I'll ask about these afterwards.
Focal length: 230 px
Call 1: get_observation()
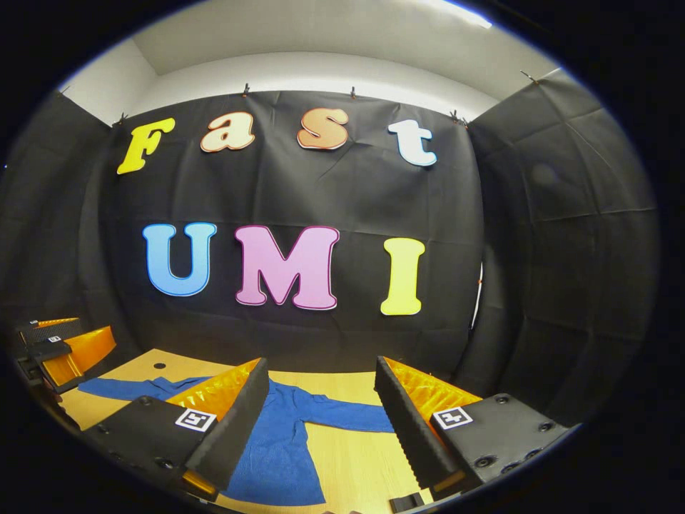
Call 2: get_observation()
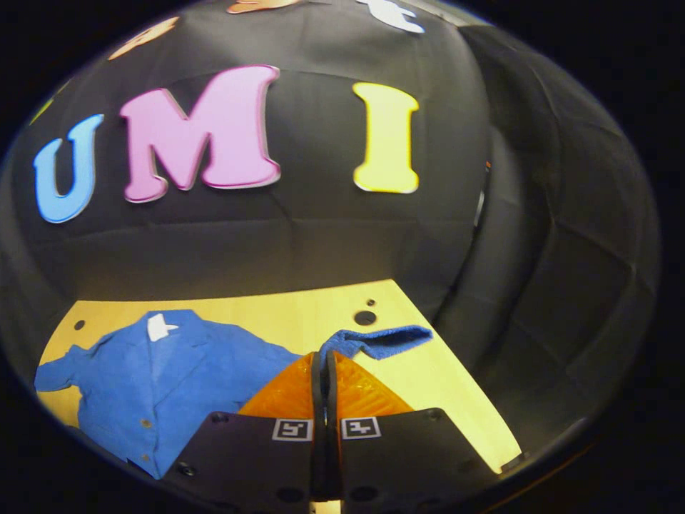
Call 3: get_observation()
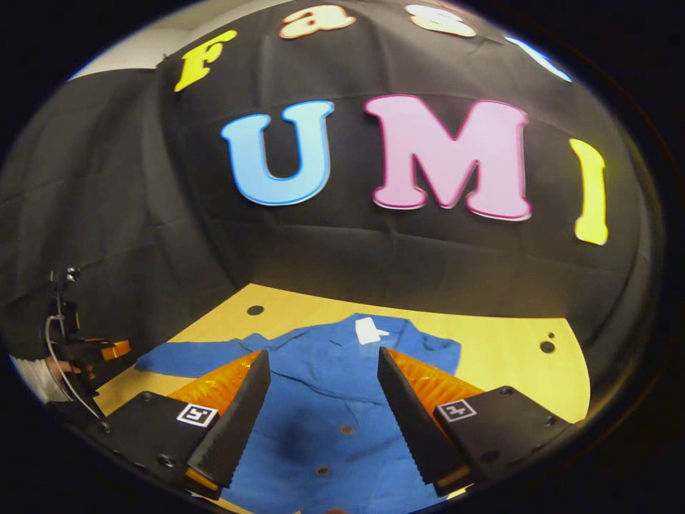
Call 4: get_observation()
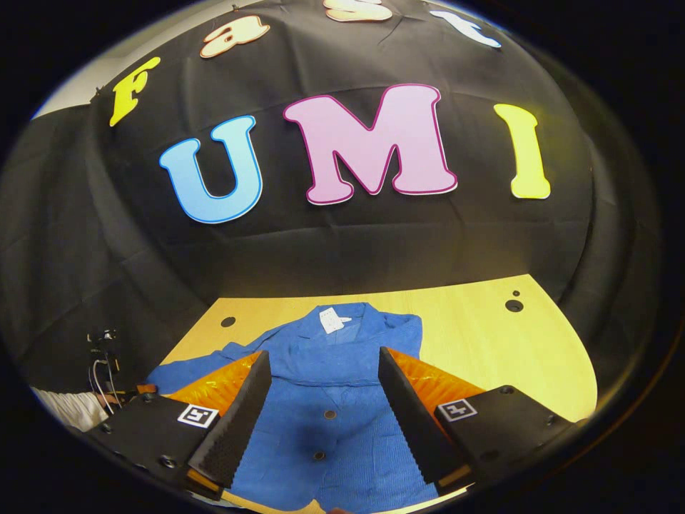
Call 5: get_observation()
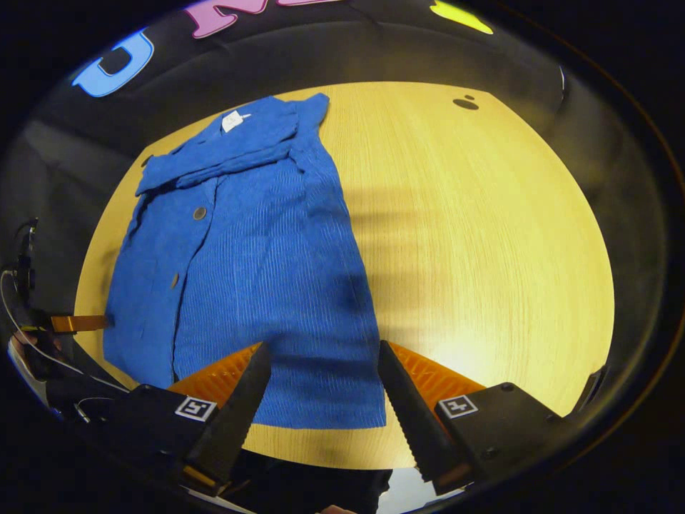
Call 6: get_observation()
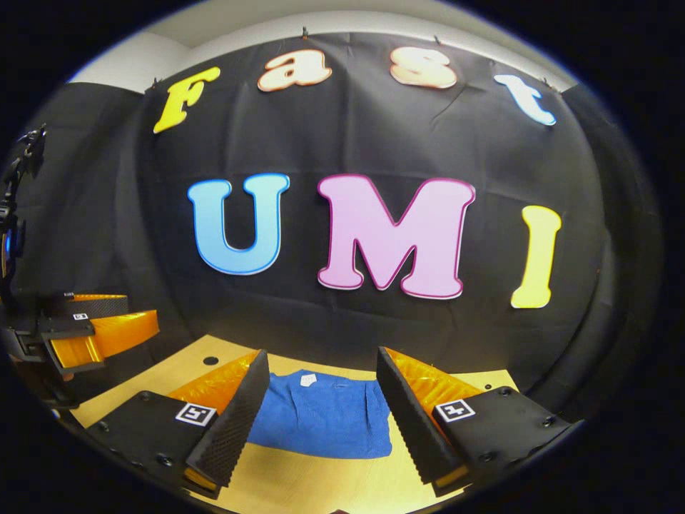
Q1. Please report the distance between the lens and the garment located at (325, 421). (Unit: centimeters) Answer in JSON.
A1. {"answer_cm": 39.1}

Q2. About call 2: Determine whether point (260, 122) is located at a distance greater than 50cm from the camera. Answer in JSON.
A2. {"answer": false}

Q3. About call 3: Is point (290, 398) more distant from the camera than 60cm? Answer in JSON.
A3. {"answer": false}

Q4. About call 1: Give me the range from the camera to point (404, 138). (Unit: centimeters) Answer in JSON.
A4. {"answer_cm": 84.5}

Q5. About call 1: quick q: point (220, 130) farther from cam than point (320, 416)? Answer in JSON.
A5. {"answer": true}

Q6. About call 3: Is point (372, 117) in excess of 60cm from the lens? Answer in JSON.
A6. {"answer": false}

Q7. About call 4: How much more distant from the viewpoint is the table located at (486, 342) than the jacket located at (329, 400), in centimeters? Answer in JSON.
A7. {"answer_cm": 6.0}

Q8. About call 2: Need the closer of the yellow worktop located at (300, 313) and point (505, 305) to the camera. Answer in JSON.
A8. {"answer": "yellow worktop located at (300, 313)"}

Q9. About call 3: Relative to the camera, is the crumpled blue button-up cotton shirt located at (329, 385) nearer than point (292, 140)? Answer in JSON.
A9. {"answer": true}

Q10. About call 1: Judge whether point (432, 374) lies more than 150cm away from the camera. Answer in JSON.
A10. {"answer": false}

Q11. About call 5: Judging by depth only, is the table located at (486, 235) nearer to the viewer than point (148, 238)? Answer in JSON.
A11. {"answer": true}

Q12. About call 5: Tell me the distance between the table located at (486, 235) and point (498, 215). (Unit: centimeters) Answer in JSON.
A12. {"answer_cm": 3.7}

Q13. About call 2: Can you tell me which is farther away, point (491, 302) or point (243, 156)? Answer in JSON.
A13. {"answer": "point (491, 302)"}

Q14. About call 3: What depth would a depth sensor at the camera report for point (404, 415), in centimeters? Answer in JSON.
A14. {"answer_cm": 8.3}

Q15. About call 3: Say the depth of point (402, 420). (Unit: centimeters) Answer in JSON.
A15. {"answer_cm": 8.5}

